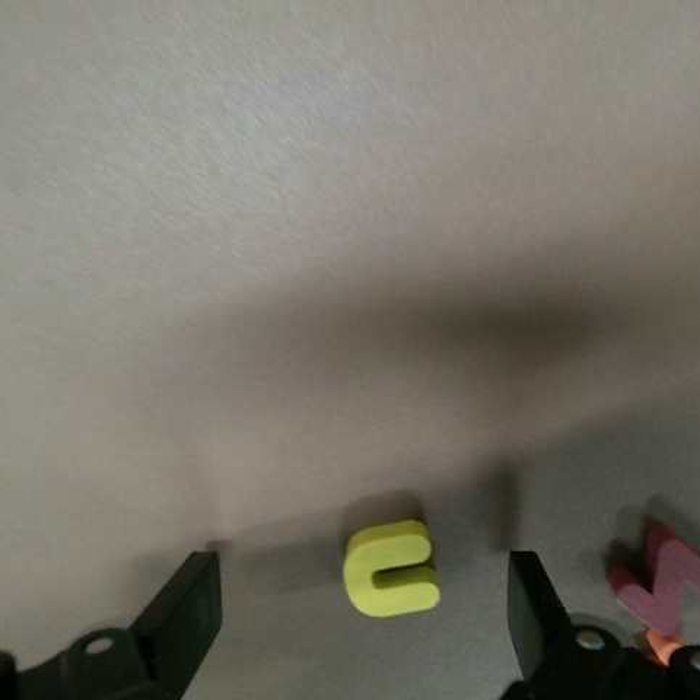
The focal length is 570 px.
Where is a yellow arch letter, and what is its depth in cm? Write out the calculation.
Location: (391, 568)
Endpoints: (380, 523), (397, 615)
Size in the image = √((397 - 380)² + (615 - 523)²) = 94 px
Actual size ≈ 2.5 cm
Depth = focal length × actual size / size in the image = 570 × 2.5 / 94 = 15.2 cm
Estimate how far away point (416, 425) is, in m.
0.147
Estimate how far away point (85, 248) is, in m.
0.136
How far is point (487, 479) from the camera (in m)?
0.151
